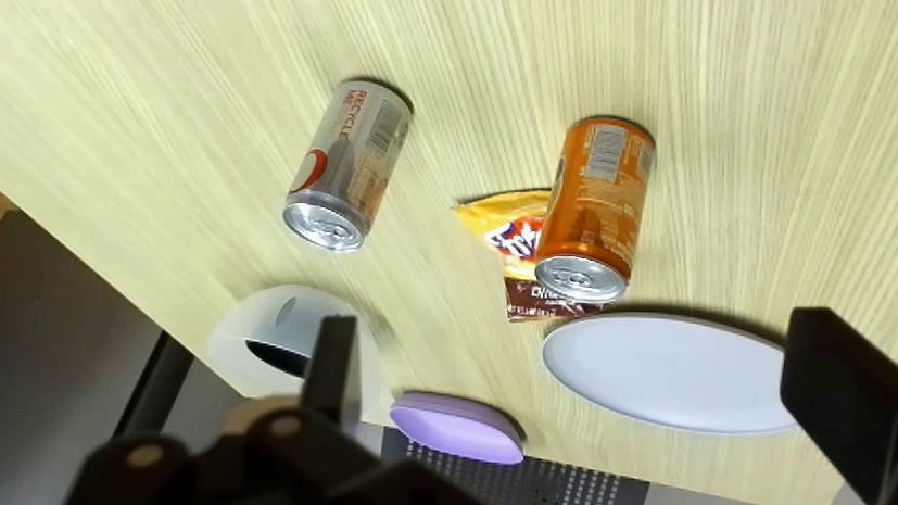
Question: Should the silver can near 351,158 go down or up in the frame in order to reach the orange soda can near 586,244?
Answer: Down.

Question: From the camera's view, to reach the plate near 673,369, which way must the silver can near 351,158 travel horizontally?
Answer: Right.

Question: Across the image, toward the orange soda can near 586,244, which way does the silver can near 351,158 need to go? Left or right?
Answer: Right.

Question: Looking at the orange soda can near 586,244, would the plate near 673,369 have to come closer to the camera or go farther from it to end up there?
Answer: Closer.

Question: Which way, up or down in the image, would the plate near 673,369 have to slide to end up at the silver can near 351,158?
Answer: Up.

